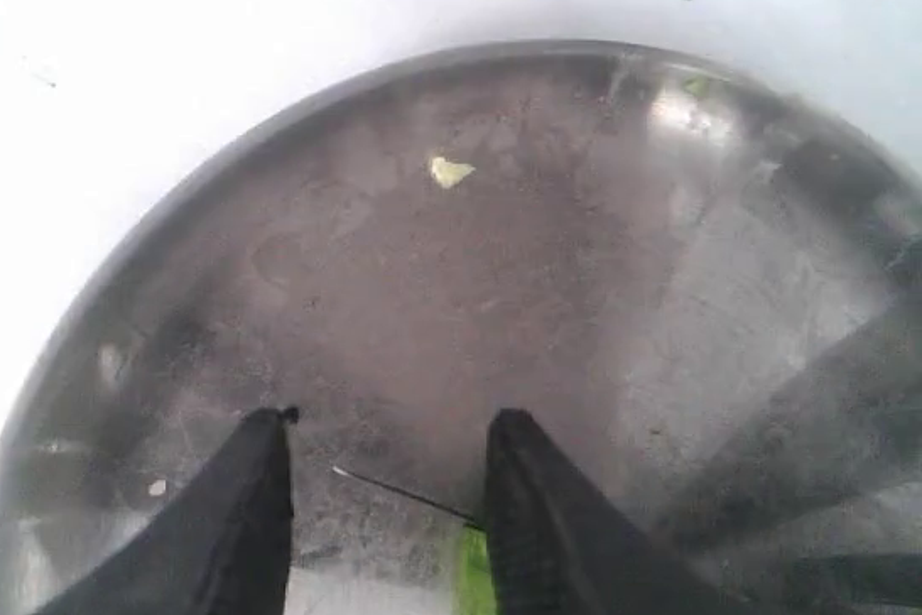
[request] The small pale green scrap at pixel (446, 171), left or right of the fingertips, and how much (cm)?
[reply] My estimate is 1.5 centimeters right.
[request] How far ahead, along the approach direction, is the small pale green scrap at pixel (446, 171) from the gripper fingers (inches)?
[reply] Still 3.9 inches.
